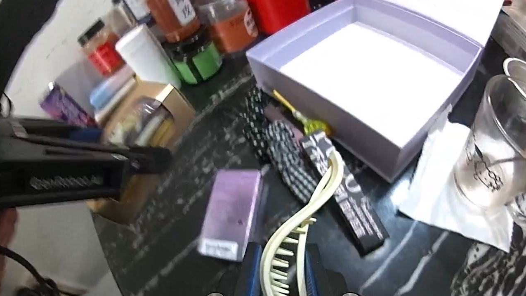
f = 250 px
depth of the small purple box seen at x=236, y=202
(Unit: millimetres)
It's about 247 millimetres away.
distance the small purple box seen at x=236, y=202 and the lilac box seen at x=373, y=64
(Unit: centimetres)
Straight line: 25.6 centimetres.
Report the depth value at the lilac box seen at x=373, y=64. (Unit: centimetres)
That's 30.6 centimetres.
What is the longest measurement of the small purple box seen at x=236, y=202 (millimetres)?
Roughly 91 millimetres at its longest.
